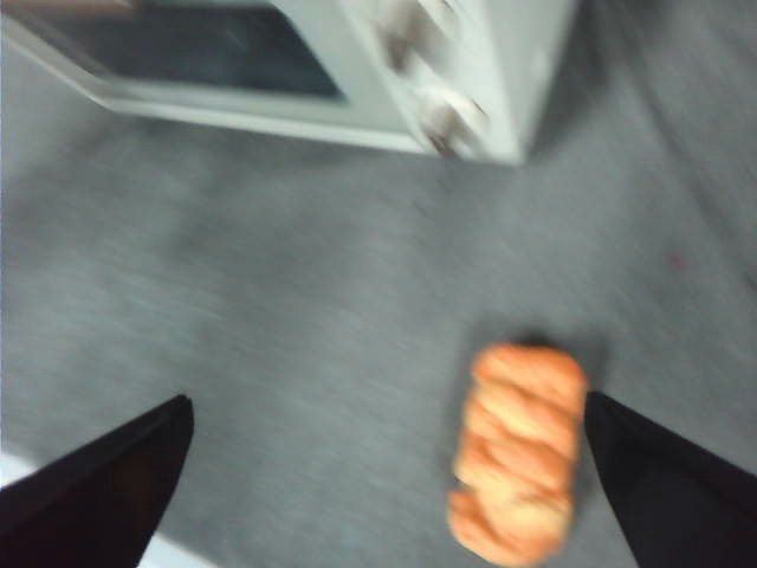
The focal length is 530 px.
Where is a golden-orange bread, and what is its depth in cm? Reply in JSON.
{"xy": [511, 511], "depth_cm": 25.7}
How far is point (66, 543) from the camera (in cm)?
8.2
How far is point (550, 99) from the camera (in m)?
0.342
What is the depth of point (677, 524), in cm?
8.9
